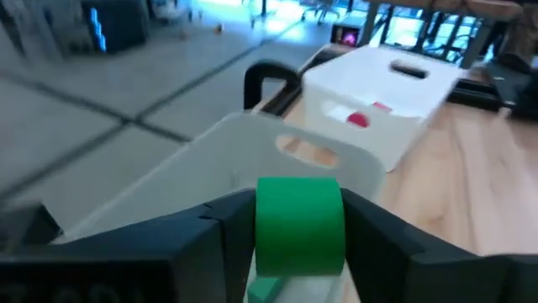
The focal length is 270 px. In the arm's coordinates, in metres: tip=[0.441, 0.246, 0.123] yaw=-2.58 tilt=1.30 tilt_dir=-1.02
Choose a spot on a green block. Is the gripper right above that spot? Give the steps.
Green block: at (298, 220)
Where the gripper would land: (296, 201)
Gap right in the image ≈ -0.002 m
Gap up in the image ≈ -0.018 m
Image right, in the arm's axes = (cos(yaw), sin(yaw)) = (cos(-2.58), sin(-2.58)) = (-0.846, -0.533)
Image up, in the arm's axes = (-sin(yaw), cos(yaw)) = (0.533, -0.846)
Move = gap right * image right + gap up * image up = -0.002 * (-0.846, -0.533) + (-0.018) * (0.533, -0.846) = (-0.008, 0.016) m
Target = tip + move = (0.441, 0.246) + (-0.008, 0.016) = (0.433, 0.262) m
Distance to move = sqrt((-0.008)^2 + 0.016^2) = 0.018 m
Lined up (within 0.02 m)? 0.018 < 0.02, so yes
